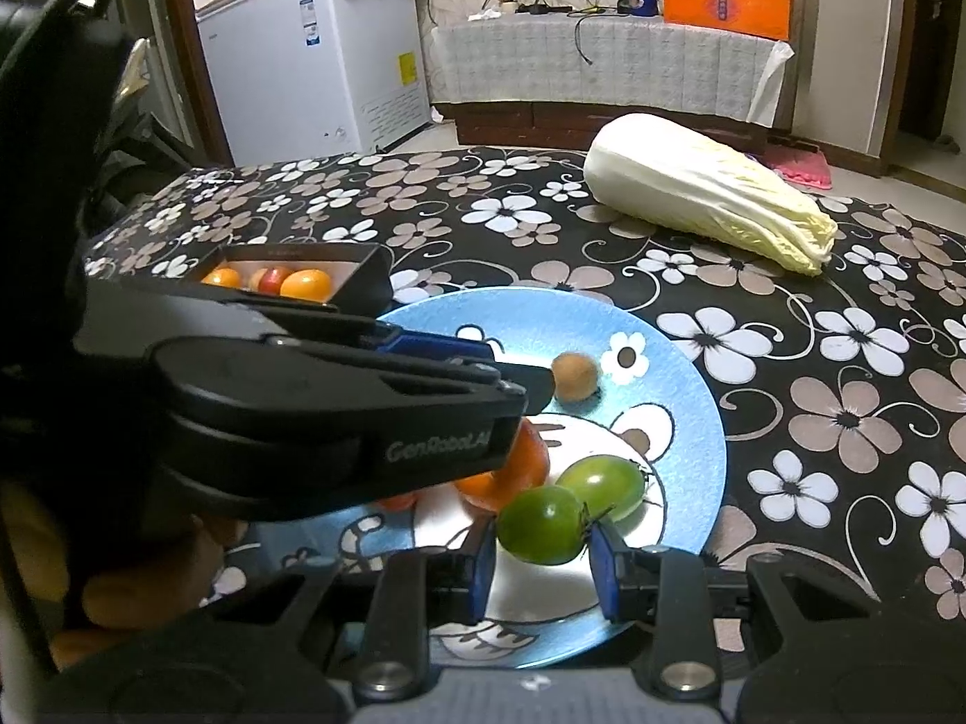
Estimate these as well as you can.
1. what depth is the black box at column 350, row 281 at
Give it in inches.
That's 11.3 inches.
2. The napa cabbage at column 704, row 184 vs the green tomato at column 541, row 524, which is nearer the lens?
Going with the green tomato.
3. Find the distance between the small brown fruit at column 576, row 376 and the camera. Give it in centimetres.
Around 24.3 centimetres.
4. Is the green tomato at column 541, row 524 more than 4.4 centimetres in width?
No
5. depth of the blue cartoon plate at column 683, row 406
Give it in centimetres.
The blue cartoon plate at column 683, row 406 sits about 22.6 centimetres away.
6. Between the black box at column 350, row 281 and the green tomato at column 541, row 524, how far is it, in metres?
Roughly 0.217 metres.
